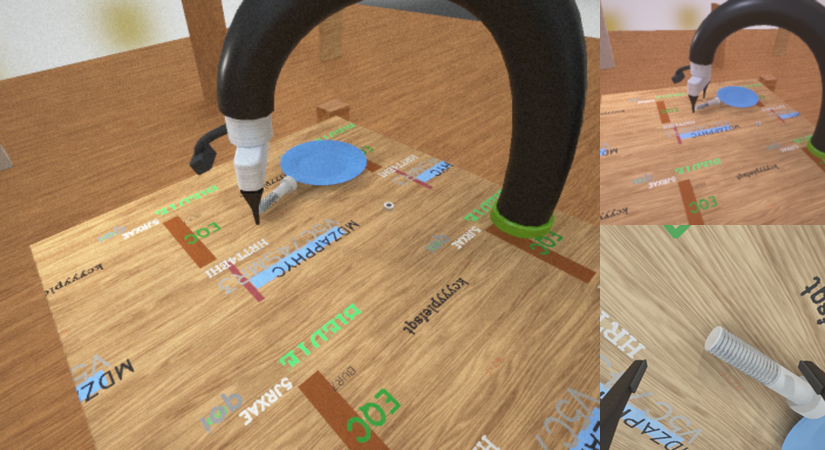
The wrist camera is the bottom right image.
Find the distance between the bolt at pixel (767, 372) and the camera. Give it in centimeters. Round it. 12 cm
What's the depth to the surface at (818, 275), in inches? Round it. 5 in
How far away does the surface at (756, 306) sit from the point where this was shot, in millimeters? 124 mm
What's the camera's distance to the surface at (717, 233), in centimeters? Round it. 10 cm
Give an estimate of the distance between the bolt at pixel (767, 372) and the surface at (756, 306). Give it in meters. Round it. 0.05 m
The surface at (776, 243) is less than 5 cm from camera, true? no
